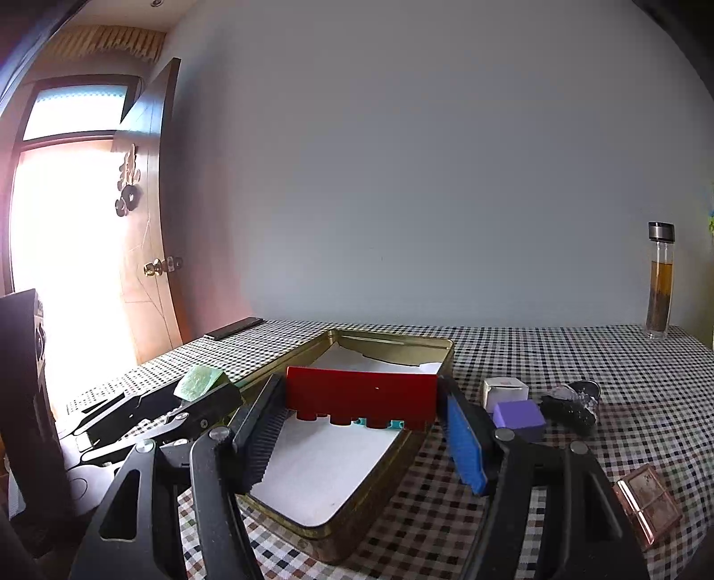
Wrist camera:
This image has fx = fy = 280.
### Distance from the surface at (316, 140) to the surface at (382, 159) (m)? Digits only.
0.182

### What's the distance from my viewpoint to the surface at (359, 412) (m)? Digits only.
0.100

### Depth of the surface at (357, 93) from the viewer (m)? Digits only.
0.482

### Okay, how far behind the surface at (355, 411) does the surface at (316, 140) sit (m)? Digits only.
0.459

